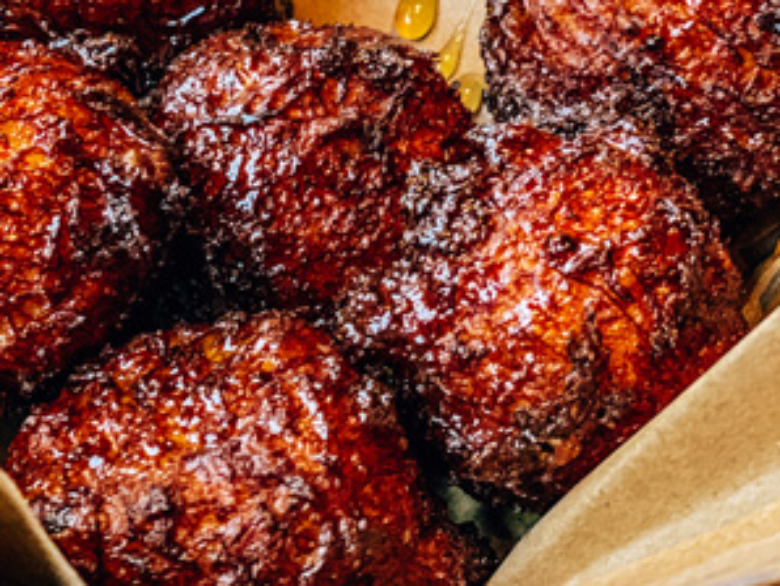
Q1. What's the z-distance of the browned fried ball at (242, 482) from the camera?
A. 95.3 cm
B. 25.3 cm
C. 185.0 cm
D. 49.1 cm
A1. B

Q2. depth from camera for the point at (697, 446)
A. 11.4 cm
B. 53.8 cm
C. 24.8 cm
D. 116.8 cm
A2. C

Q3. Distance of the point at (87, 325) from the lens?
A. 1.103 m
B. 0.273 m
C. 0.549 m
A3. B

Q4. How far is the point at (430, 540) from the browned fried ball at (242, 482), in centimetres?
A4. 2.3 cm

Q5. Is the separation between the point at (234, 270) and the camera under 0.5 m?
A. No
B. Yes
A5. B

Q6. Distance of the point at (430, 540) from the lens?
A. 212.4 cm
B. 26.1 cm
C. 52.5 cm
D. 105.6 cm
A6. B

